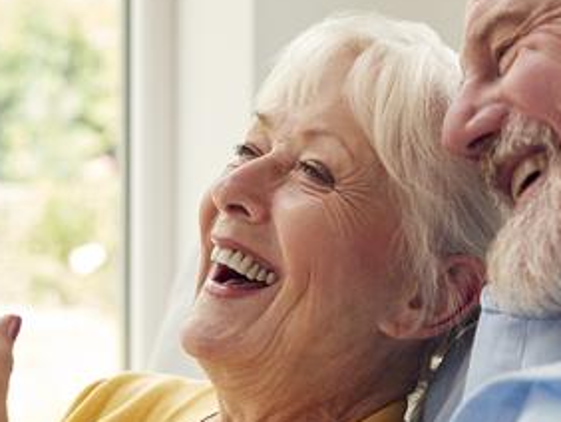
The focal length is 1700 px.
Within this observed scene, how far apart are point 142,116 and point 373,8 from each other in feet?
1.57

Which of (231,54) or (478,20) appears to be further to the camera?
(231,54)

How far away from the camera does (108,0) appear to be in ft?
10.1

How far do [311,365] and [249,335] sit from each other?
0.07 meters

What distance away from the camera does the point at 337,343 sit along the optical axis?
164cm

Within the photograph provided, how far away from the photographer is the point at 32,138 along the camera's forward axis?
9.83 ft

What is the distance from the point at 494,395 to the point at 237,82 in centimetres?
158

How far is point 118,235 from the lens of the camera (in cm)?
310

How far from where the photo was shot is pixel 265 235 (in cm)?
168

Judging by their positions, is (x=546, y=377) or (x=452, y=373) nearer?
(x=546, y=377)

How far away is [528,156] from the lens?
58.8 inches

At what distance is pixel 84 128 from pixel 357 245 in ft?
4.90

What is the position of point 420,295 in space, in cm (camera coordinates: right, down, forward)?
(13, 8, 166)

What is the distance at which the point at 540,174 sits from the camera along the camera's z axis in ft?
4.91

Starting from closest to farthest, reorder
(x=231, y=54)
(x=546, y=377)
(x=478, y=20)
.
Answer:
(x=546, y=377) < (x=478, y=20) < (x=231, y=54)

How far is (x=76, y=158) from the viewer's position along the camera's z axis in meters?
3.06

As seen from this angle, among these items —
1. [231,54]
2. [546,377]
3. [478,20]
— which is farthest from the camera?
[231,54]

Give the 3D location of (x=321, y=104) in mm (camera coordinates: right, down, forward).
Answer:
(39, -104, 1684)

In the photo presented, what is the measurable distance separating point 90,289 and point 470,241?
4.89 ft

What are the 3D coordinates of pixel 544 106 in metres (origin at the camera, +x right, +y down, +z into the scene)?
(0.22, -0.09, 1.46)

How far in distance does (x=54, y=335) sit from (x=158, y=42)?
559 millimetres

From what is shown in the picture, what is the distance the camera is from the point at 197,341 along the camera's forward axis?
164 cm

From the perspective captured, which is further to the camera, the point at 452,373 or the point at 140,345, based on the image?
the point at 140,345
